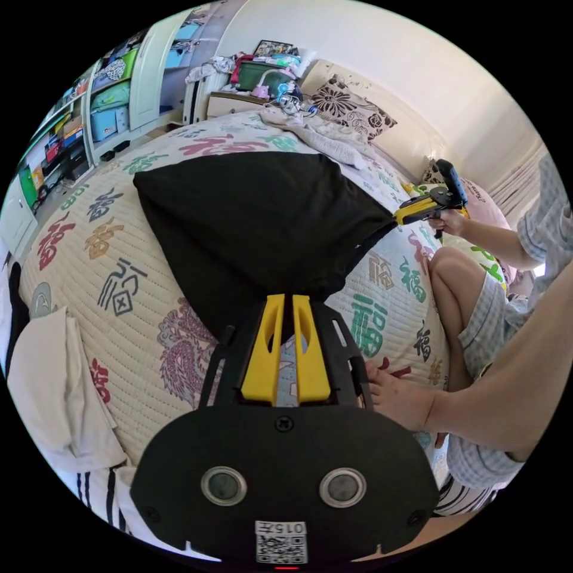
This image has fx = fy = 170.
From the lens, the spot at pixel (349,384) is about 2.5 inches away.
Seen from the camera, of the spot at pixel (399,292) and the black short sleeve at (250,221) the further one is the spot at pixel (399,292).
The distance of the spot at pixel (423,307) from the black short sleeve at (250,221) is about 15.8 inches.
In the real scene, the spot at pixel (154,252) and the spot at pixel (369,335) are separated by 12.4 inches, point to point.
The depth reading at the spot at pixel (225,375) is 2.6 inches.
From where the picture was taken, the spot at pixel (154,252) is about 6.4 inches away.
